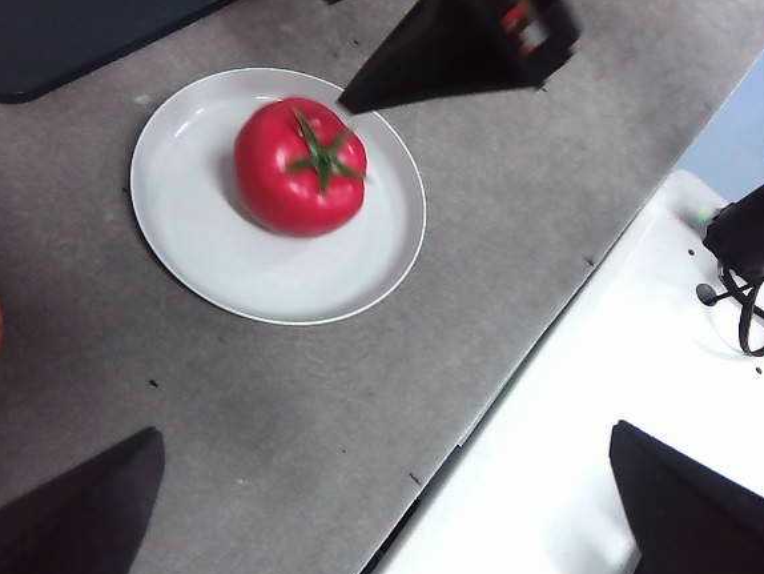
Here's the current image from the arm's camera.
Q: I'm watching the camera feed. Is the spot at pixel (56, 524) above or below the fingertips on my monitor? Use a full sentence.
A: The spot at pixel (56, 524) appears below the fingertips in the photo.
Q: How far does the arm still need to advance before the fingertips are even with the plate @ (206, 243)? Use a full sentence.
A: Along the tool axis, the plate @ (206, 243) sits beyond the tool tip by 10.1 inches.
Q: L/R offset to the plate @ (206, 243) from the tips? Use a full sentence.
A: Lining my fingers up with the plate @ (206, 243) takes a sideways move of 4.5 inches to the left.
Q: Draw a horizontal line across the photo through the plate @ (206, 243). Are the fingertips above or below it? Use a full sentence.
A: In the photo, the fingertips are below the plate @ (206, 243).
